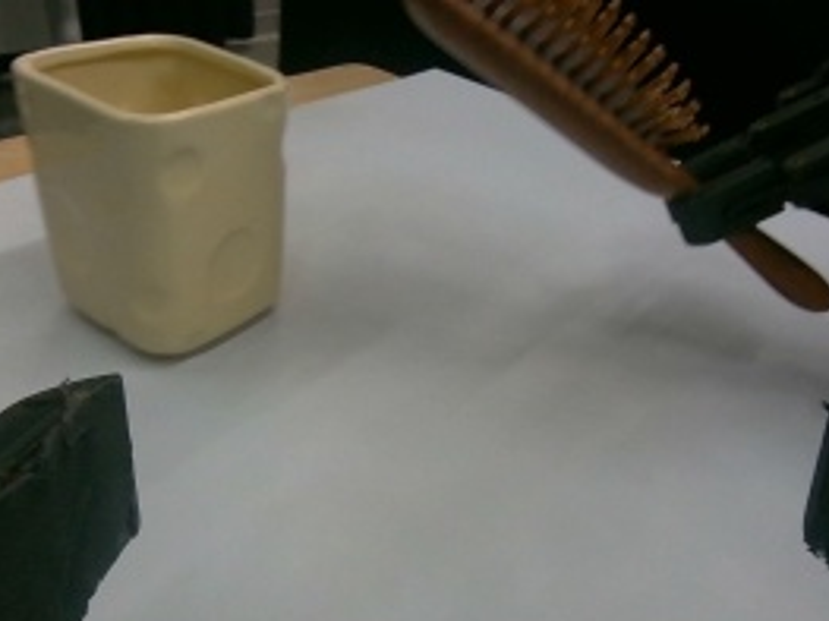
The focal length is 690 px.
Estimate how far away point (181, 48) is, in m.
0.297
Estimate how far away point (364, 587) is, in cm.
23.4
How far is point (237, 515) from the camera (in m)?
0.249
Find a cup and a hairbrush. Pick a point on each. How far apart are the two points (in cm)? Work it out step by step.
Cup: pixel (159, 190), depth: about 24.7 cm
Hairbrush: pixel (591, 70), depth: about 25.0 cm
Gap across the image: about 16.3 cm
Depth gap = 25.0 - 24.7 = 0.3 cm
Total distance = sqrt(gap across the image^2 + depth gap^2) = sqrt(16.3^2 + 0.3^2) = 16.3 cm
